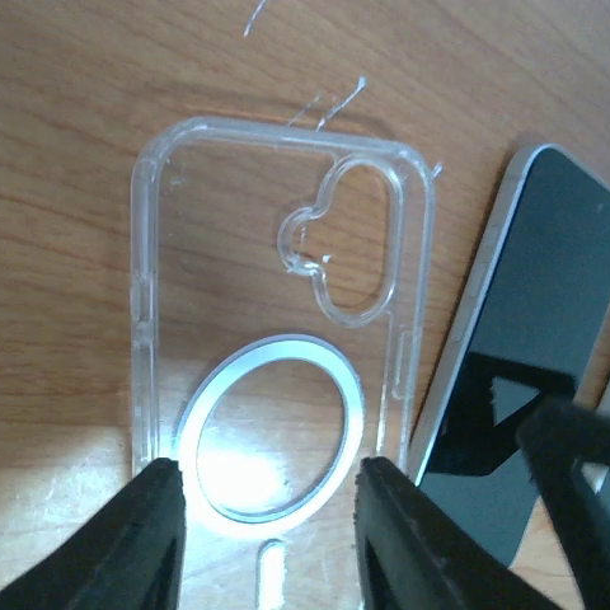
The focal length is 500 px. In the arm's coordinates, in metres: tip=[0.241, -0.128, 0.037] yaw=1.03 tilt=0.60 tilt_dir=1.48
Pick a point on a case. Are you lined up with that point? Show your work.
Case: at (275, 361)
Spot straight below the gripper: (205, 431)
Gap right in the picture ≈ 0.019 m
Gap up in the picture ≈ 0.015 m
Picture right, in the arm's axes = (cos(yaw), sin(yaw)) = (cos(1.03), sin(1.03)) = (0.515, 0.857)
Picture up, in the arm's axes = (-sin(yaw), cos(yaw)) = (-0.857, 0.515)
Move = gap right × picture right + gap up × picture up = 0.019 × (0.515, 0.857) + 0.015 × (-0.857, 0.515) = (-0.003, 0.024) m
Target = tip + move = (0.241, -0.128) + (-0.003, 0.024) = (0.238, -0.104) m
Distance to move = √((-0.003)² + 0.024²) = 0.024 m
Lined up (within 0.02 m)? 0.024 ≥ 0.02, so no
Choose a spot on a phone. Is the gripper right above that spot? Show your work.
Phone: at (557, 235)
Spot straight below the gripper: (205, 431)
Gap right in the picture ≈ 0.120 m
Gap up in the picture ≈ 0.044 m
Picture right, in the arm's axes = (cos(yaw), sin(yaw)) = (cos(1.03), sin(1.03)) = (0.515, 0.857)
Picture up, in the arm's axes = (-sin(yaw), cos(yaw)) = (-0.857, 0.515)
Move = gap right × picture right + gap up × picture up = 0.120 × (0.515, 0.857) + 0.044 × (-0.857, 0.515) = (0.024, 0.126) m
Target = tip + move = (0.241, -0.128) + (0.024, 0.126) = (0.265, -0.002) m
Distance to move = √(0.024² + 0.126²) = 0.128 m
Lined up (within 0.02 m)? 0.128 ≥ 0.02, so no
